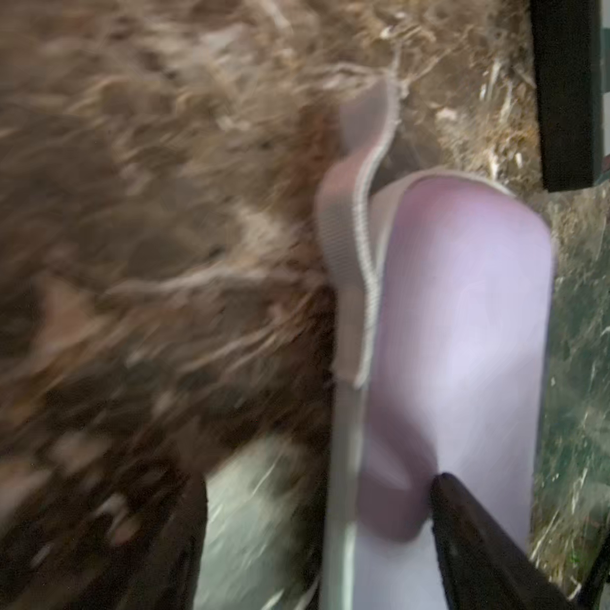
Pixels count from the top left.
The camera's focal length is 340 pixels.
How far apart sideways are the gripper tips and the checkered board at 595,39, and in what direction?
[A] right: 6.2 inches
[B] left: 6.2 inches
[A] right: 6.2 inches
In the gripper's camera frame: up or down to point at the checkered board at 595,39?
[A] down
[B] up
[B] up
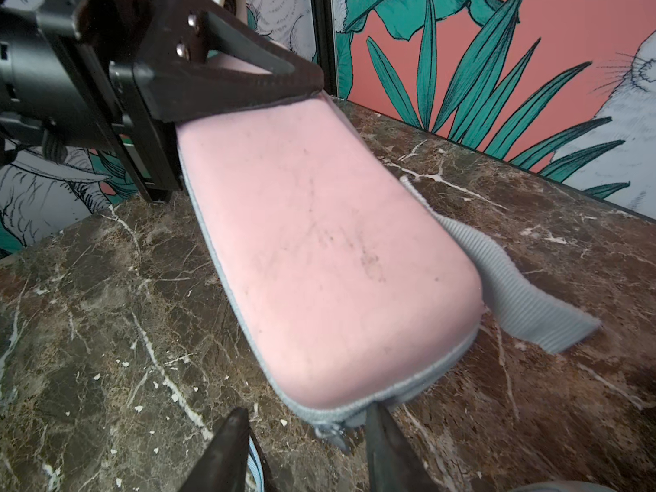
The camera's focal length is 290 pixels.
How far apart sideways are the gripper tips and the grey strap at 538,318, and in what direction?
[A] left: 3.1 inches
[B] right: 3.1 inches
[B] right: 3.1 inches
In the gripper's camera frame: up or down to point at the grey strap at 538,318?
[A] down
[B] up
[B] up
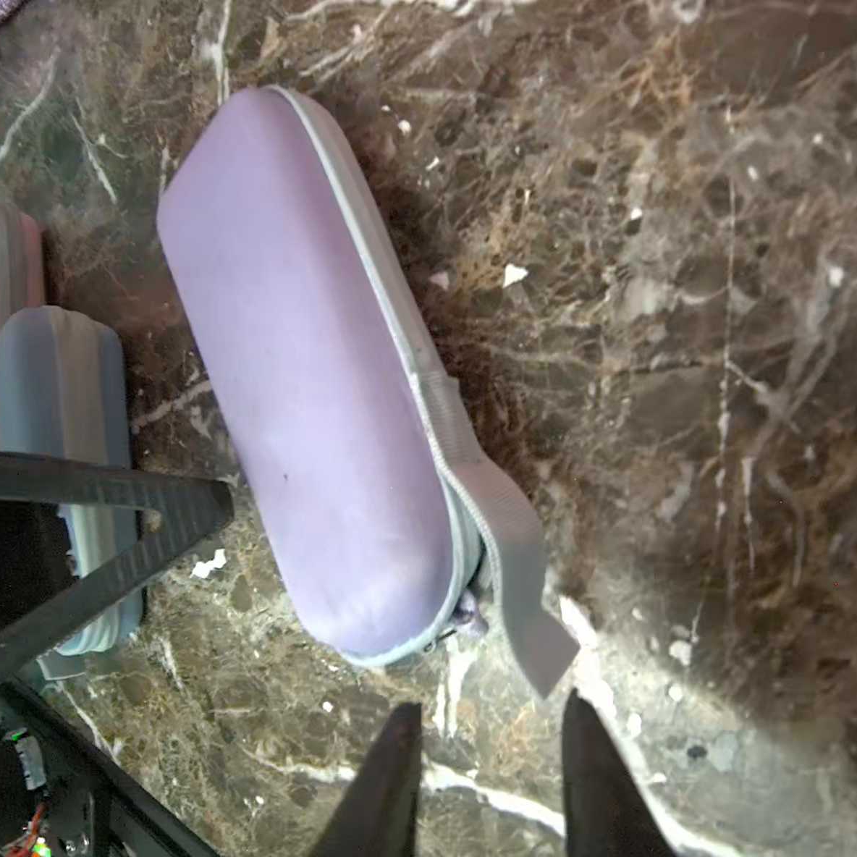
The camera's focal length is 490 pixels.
How far apart sideways are the gripper tips and the lilac case at 383,496, and in what direction?
[A] left: 1.1 inches
[B] right: 1.1 inches
[A] left: 1.1 inches
In the gripper's camera frame: up or down to point at the lilac case at 383,496?
[A] up
[B] down
[A] up
